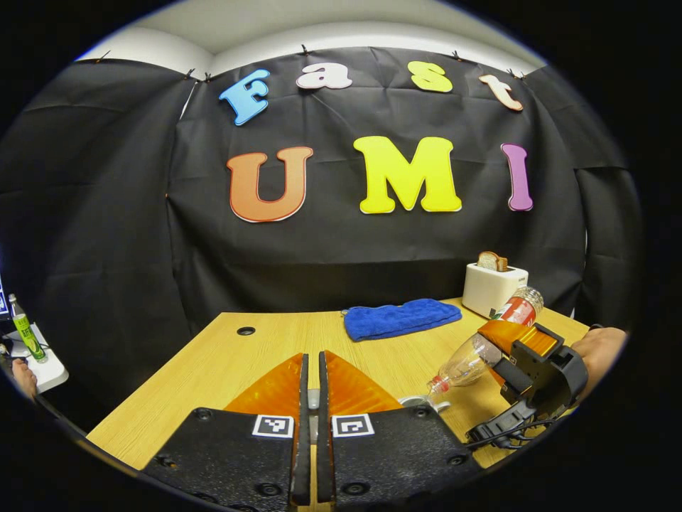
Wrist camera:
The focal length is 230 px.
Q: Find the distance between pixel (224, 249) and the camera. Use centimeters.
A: 69.3
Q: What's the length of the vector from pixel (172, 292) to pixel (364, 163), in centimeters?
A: 85.2
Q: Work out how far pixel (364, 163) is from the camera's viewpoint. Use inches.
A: 27.1
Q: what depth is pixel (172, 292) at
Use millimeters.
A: 652
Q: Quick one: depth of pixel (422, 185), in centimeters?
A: 68.5
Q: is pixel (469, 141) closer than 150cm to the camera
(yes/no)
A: Yes
